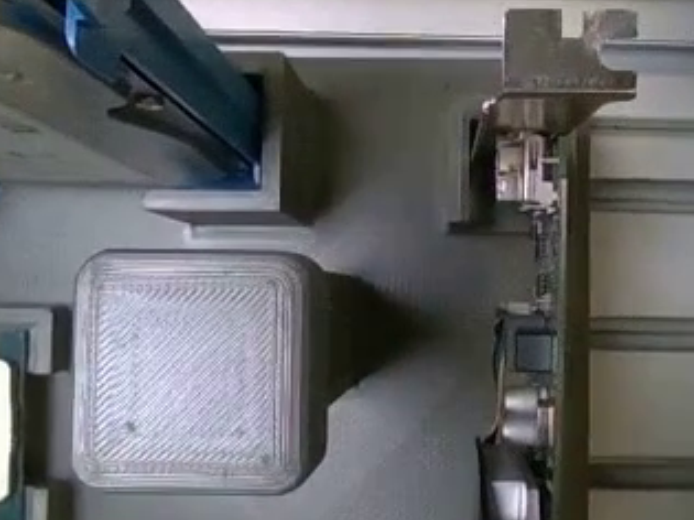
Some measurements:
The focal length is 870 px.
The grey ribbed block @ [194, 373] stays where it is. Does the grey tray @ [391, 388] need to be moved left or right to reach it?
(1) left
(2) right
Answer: 1
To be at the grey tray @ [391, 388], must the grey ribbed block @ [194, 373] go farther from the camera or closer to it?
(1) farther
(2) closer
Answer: 1
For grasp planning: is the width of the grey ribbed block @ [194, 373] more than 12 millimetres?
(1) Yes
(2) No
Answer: 1
